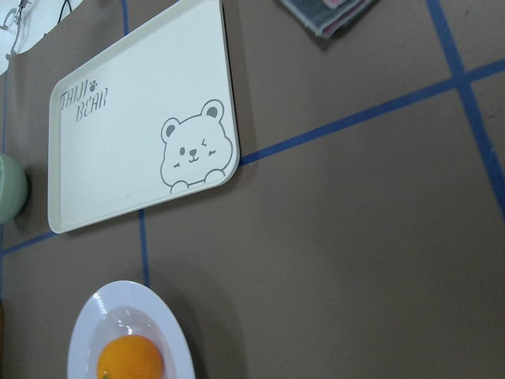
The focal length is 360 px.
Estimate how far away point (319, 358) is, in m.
0.327
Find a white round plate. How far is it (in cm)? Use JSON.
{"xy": [123, 308], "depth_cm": 43.9}
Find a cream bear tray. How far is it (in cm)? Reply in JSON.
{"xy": [143, 128], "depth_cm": 50.3}
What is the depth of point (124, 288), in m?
0.433
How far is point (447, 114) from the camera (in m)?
0.297
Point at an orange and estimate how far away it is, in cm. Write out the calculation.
Position in the image: (130, 357)
Edges: (99, 356), (161, 356)
Size in the image = 161 − 99 = 62 px
True size ≈ 6.6 cm
Distance = focal length × true size ÷ size in the image = 360 × 6.6 ÷ 62 = 38.3 cm
